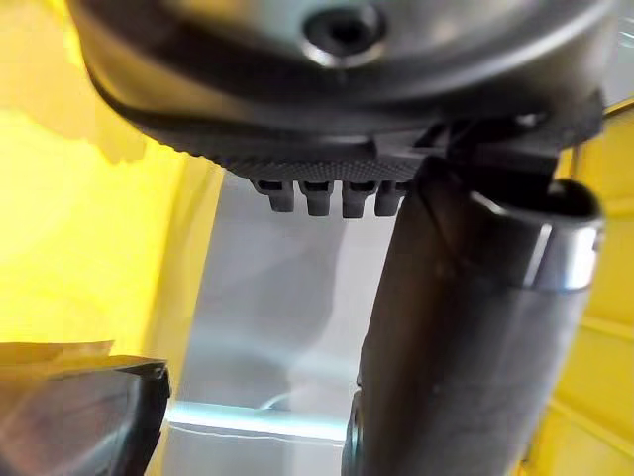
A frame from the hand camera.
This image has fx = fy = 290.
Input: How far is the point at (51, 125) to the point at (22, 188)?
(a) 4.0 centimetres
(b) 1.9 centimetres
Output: a
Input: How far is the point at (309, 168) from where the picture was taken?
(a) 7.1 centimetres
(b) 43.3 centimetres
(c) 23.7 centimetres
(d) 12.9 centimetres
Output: a
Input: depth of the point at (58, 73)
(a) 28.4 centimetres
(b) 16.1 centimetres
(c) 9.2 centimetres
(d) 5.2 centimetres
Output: b
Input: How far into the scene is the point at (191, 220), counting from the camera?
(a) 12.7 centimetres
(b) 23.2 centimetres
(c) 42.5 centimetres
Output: c
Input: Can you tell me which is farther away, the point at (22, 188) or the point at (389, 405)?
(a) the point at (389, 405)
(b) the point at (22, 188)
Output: b
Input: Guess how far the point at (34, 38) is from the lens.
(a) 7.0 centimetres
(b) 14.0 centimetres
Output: b
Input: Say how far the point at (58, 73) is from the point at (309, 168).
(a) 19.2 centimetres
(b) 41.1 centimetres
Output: a
